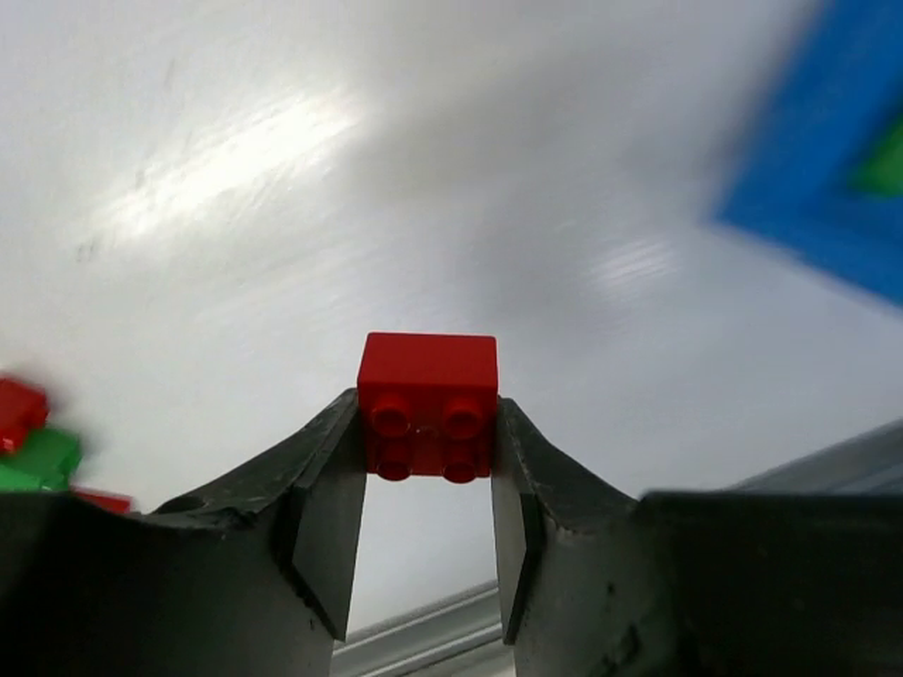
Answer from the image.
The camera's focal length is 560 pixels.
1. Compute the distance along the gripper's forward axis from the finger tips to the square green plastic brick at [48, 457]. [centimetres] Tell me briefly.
Close to 2.5 centimetres.
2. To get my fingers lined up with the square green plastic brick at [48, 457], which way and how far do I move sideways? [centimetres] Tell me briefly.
About 16.2 centimetres left.
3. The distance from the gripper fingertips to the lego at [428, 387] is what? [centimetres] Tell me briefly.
It's 2.3 centimetres.
